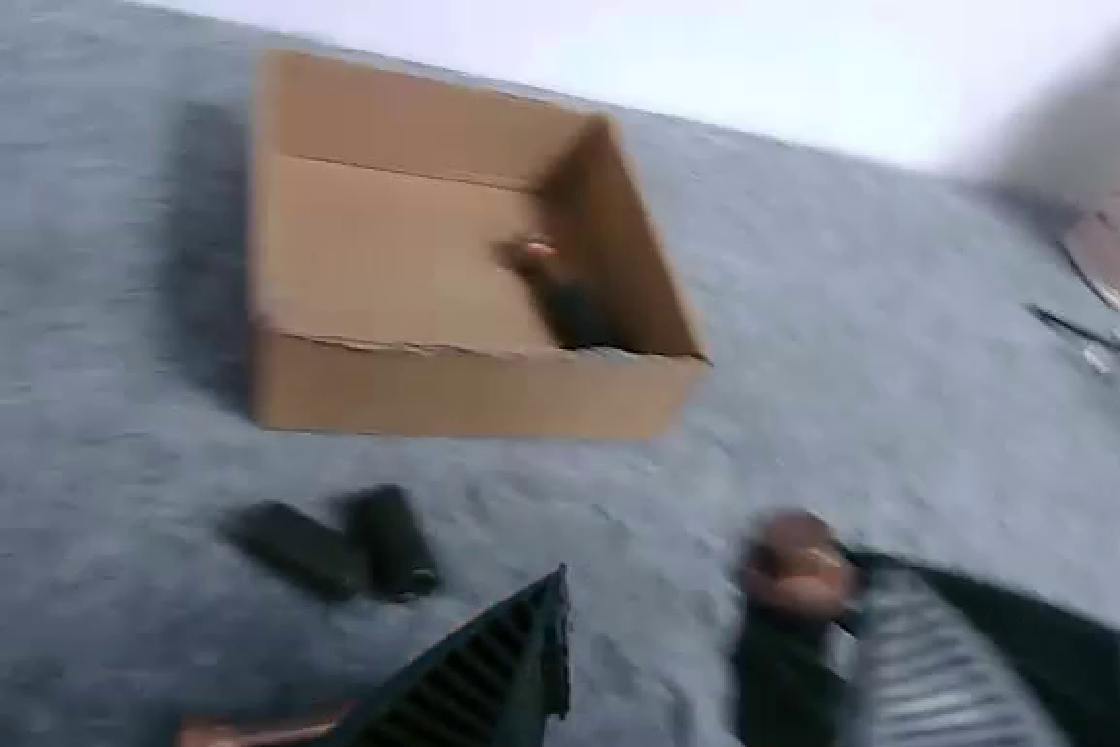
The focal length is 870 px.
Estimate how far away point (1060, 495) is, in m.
0.42
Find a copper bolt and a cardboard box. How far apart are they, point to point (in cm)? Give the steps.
Copper bolt: at (208, 742), depth: about 21.8 cm
Cardboard box: at (420, 299), depth: about 35.2 cm
Offset in the image plane: about 13.7 cm
Depth offset = 35.2 - 21.8 = 13.4 cm
Distance = sqrt(offset in the image plane^2 + depth offset^2) = sqrt(13.7^2 + 13.4^2) = 19.2 cm
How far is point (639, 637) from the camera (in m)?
0.29
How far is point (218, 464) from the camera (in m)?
0.28
